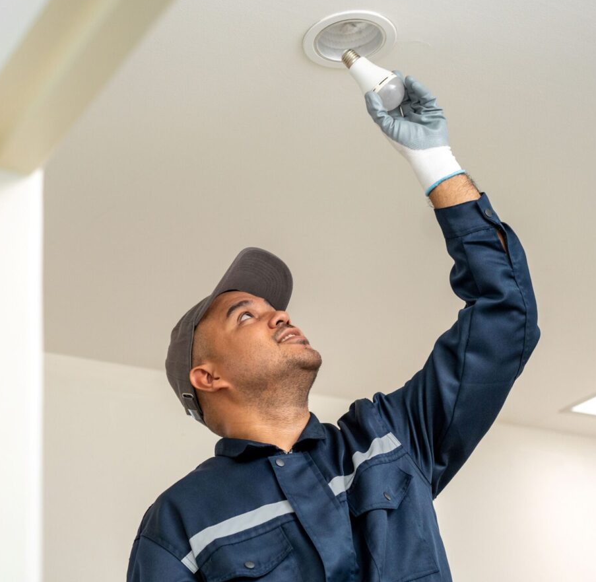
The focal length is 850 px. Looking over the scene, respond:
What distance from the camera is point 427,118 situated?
4.68ft

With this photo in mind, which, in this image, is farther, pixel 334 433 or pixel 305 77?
pixel 305 77

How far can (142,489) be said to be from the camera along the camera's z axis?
314 cm

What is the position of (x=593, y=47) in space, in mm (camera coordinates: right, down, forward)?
(635, -521, 1818)

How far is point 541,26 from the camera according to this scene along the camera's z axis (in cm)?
175

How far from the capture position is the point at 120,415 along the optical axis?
3.21m

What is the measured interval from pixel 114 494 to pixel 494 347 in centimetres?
205

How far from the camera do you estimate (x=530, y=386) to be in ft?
12.5

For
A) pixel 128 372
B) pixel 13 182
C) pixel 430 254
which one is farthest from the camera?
pixel 128 372

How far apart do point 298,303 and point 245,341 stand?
49.6 inches

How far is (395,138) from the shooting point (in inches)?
55.6

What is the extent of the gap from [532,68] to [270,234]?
929 millimetres

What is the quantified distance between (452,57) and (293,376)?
77 cm

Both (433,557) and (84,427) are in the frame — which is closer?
(433,557)

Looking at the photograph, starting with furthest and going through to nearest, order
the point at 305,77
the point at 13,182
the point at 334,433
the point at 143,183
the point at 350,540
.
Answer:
the point at 143,183 > the point at 305,77 > the point at 334,433 > the point at 350,540 > the point at 13,182

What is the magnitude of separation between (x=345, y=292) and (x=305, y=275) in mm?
195

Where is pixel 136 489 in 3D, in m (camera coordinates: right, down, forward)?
(-0.60, 0.74, 3.13)

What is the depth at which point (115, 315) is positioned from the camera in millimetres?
2933

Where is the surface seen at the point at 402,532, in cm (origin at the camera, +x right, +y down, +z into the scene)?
(17, 39, 136)

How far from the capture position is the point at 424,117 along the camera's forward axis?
4.69ft

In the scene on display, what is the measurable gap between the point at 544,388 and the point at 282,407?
2.52 metres

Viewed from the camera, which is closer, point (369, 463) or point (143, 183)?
point (369, 463)

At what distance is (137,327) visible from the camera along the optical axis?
3035 millimetres
